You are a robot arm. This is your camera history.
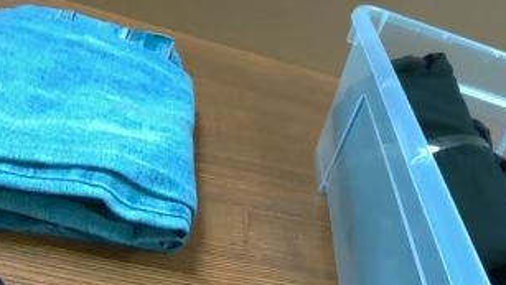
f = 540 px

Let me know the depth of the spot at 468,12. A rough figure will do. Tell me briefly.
23 in or so.
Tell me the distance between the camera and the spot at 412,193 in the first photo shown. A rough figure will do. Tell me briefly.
That's 10 in.
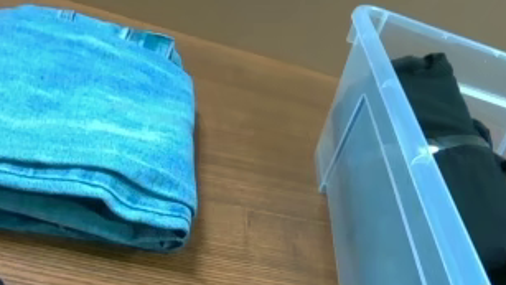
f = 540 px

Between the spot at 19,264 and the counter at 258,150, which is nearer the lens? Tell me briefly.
That's the spot at 19,264.
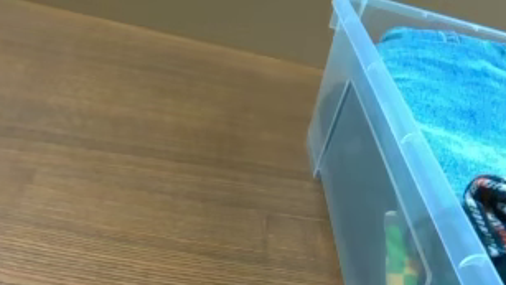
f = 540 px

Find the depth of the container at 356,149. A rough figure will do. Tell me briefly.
I'd estimate 14 in.
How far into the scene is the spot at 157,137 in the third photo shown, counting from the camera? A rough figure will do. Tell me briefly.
17 in from the camera.
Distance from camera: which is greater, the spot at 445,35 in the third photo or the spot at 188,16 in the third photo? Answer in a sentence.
The spot at 188,16 in the third photo is further away.
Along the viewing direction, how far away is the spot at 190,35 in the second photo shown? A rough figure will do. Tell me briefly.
It's about 24 in away.
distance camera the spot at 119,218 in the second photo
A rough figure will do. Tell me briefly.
That's 12 in.
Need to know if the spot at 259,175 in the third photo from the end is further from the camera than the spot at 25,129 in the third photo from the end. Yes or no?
yes
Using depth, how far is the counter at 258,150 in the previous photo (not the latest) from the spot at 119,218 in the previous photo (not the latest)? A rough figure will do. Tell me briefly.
7 in
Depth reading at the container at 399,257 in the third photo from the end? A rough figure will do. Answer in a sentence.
The container at 399,257 in the third photo from the end sits about 10 in away.
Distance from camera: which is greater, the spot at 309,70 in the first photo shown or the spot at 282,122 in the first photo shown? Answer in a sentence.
The spot at 309,70 in the first photo shown is further away.
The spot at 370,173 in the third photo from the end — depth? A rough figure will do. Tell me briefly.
Maybe 13 in.
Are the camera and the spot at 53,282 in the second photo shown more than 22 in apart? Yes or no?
no
